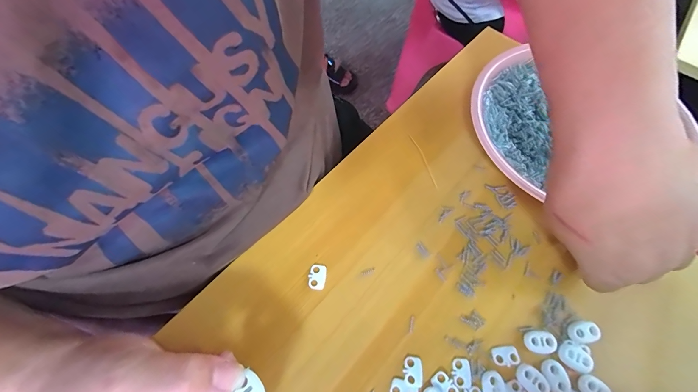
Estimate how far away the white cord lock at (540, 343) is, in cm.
22.7
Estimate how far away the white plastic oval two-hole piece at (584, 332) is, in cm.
23.0
